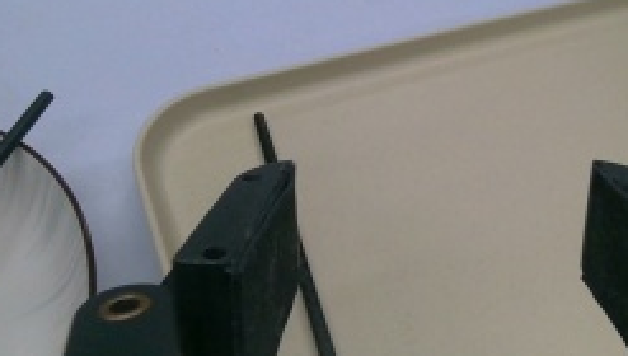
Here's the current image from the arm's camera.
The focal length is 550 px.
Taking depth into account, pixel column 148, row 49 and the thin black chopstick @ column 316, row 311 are 16 centimetres apart.
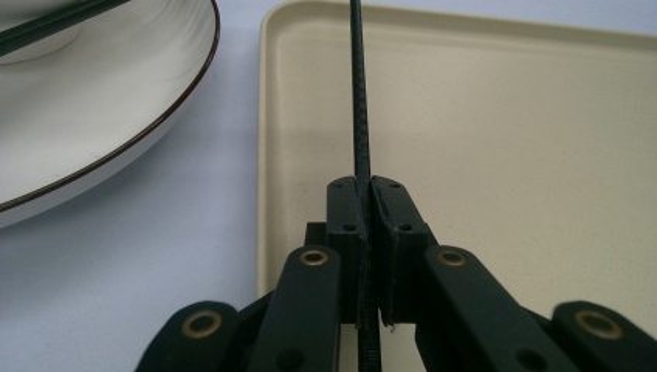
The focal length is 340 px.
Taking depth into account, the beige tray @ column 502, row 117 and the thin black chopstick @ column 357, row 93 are 10 centimetres apart.
